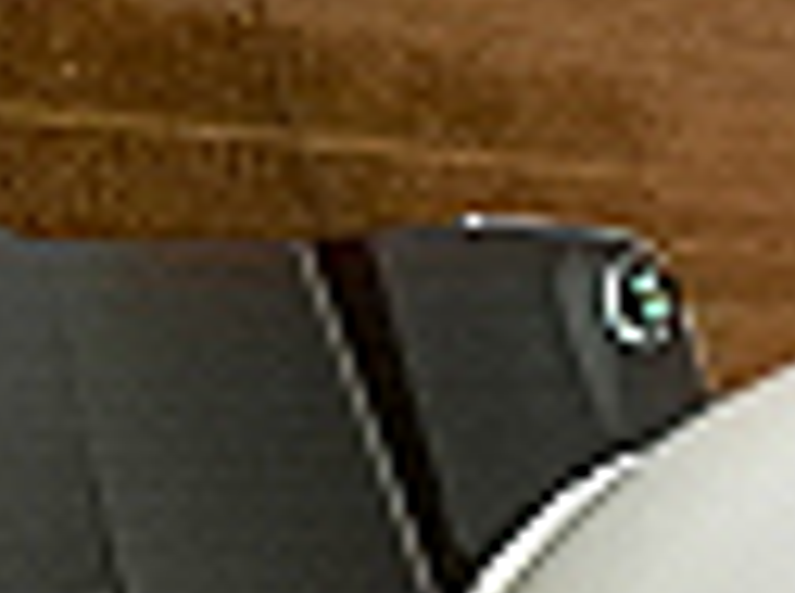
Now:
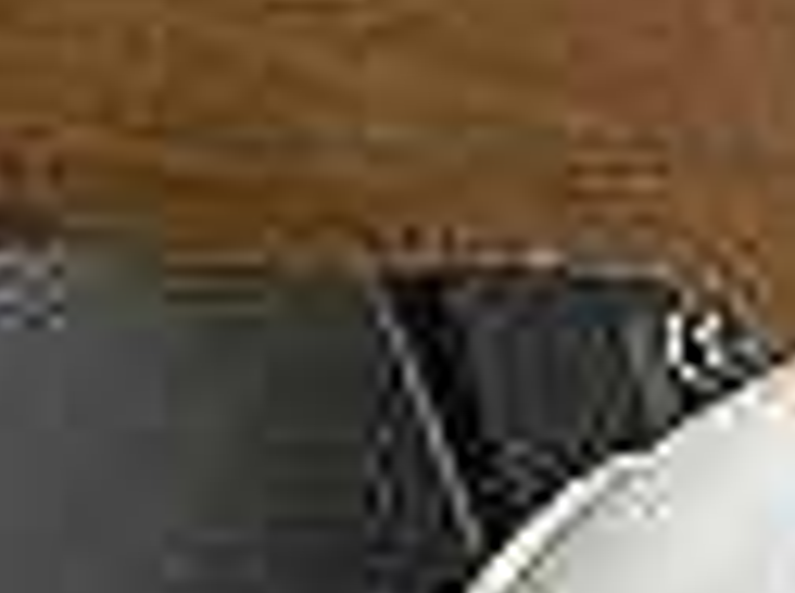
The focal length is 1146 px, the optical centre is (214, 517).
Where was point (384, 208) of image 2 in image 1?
[313, 160]
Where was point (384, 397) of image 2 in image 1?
[307, 362]
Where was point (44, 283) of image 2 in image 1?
out of view
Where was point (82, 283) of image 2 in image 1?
out of view
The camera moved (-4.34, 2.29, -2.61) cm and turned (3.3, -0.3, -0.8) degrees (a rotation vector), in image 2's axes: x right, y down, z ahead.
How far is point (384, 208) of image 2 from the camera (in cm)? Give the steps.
Same point in image 1: (313, 160)
Lens distortion: small
With the camera's turn undone = (313, 160) rotated by (-3.3, 0.3, 0.8) degrees = (322, 232)
Parallax in x = 322 - 384 = -62 px
Pixels from centre = 322 - 214 = 108 px
Depth = (focal length * move right - pixels from centre * move ahead) / parallax = (1146 * (-4.34) - 108 * (-2.61)) / (-62) = (-4973.64 - (-281.88)) / (-62) = -4691.76 / (-62) = 75.7 cm
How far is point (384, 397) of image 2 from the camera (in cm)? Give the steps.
Same point in image 1: (307, 362)
Lens distortion: small
With the camera's turn undone = (307, 362) rotated by (-3.3, 0.3, 0.8) degrees = (314, 430)
Parallax in x = 314 - 384 = -70 px
Pixels from centre = 314 - 214 = 100 px
Depth = (focal length * move right - pixels from centre * move ahead) / parallax = (1146 * (-4.34) - 100 * (-2.61)) / (-70) = (-4973.64 - (-261)) / (-70) = -4712.64 / (-70) = 67.3 cm
